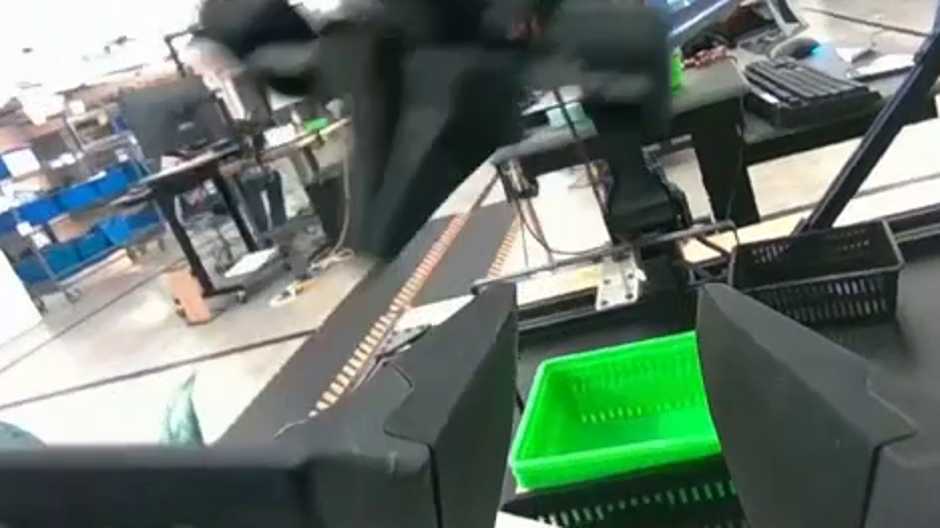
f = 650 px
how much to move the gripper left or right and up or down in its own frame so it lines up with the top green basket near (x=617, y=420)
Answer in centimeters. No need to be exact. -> 4 to the right, 26 down
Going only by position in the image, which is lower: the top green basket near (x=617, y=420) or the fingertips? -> the top green basket near (x=617, y=420)
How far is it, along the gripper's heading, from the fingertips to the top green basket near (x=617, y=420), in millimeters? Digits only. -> 290
